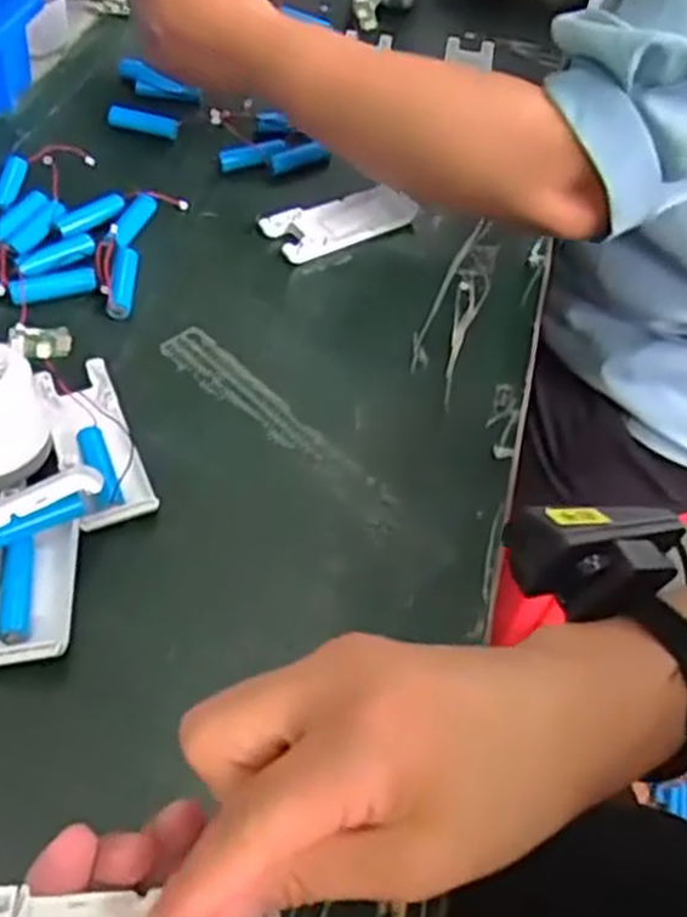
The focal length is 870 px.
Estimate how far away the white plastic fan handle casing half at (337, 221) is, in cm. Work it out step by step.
Endpoints: (281, 252), (418, 206)
Real size ≈ 9.6 cm
Size in the image = √((418 − 281)² + (252 − 206)²) = 145 px
Depth = focal length × real size / size in the image = 870 × 9.6 / 145 = 57.6 cm
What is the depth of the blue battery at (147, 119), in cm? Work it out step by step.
Endpoints: (106, 114), (179, 130)
Real size ≈ 5.3 cm
Size in the image = √((179 − 106)² + (130 − 114)²) = 75 px
Depth = focal length × real size / size in the image = 870 × 5.3 / 75 = 61.5 cm
